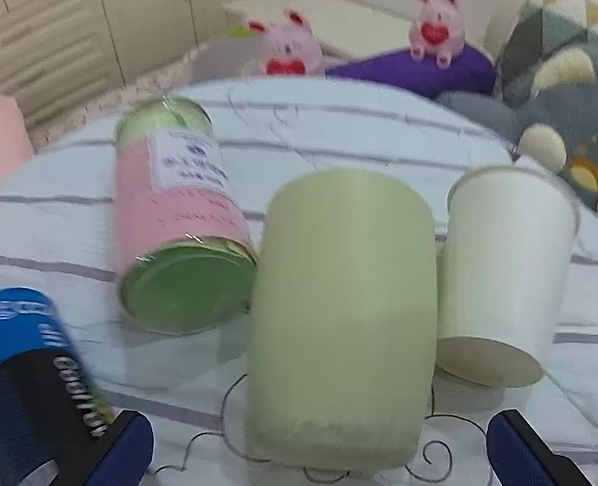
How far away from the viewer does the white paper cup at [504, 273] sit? 14.6 cm
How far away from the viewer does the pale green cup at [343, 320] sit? 12.9 cm
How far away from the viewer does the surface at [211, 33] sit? 177.9 cm
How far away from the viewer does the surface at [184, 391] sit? 17.3 cm
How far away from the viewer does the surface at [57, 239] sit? 24.2 cm
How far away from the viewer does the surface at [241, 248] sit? 16.8 cm
